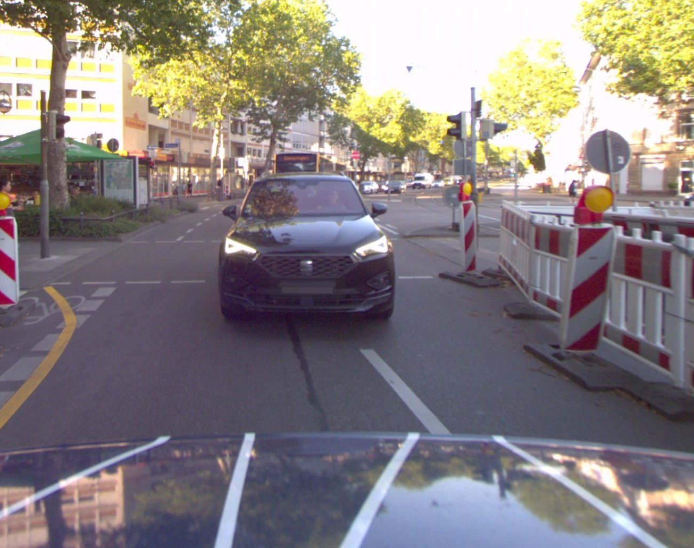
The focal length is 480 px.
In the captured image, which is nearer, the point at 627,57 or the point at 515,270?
the point at 515,270

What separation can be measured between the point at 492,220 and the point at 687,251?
15062 millimetres

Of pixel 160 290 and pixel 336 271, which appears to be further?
pixel 160 290

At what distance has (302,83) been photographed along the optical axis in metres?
40.8

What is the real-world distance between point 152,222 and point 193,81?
14.9m

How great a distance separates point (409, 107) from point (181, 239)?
71.8 m

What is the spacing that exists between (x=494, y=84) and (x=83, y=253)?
58443mm

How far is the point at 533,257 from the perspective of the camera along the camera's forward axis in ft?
18.7

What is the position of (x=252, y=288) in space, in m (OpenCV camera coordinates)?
(-0.93, 0.14, 4.58)

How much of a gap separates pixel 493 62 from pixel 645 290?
69.9 m

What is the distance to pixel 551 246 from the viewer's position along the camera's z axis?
5.31m

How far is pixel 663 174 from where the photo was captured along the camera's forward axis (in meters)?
47.4

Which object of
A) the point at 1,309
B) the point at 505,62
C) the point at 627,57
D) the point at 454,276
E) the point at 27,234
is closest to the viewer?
the point at 1,309

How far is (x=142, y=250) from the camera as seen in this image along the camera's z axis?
35.6 feet

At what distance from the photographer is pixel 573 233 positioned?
7.98 metres

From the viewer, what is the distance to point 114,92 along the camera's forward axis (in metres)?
29.9

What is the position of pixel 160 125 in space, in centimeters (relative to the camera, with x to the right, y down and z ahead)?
(-1581, -1229, 3718)

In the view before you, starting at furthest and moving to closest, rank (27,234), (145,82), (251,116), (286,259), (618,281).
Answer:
(251,116)
(145,82)
(27,234)
(286,259)
(618,281)

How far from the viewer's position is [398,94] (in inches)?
3106

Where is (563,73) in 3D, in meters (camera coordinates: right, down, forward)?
(22.63, -21.84, 55.22)

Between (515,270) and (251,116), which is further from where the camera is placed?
(251,116)

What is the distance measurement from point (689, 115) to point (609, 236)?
157ft

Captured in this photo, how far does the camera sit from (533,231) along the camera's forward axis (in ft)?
18.6
